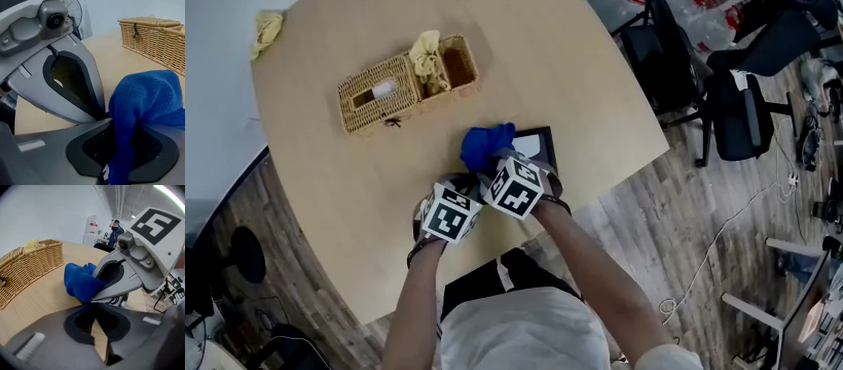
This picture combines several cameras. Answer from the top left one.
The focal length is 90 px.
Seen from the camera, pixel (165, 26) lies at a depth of 105 millimeters.
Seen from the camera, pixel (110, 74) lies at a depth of 197 millimeters.
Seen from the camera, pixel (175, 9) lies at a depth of 246 millimeters.
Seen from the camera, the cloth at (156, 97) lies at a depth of 78 millimeters.
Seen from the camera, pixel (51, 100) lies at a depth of 84 millimeters.
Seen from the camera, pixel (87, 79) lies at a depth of 105 millimeters.
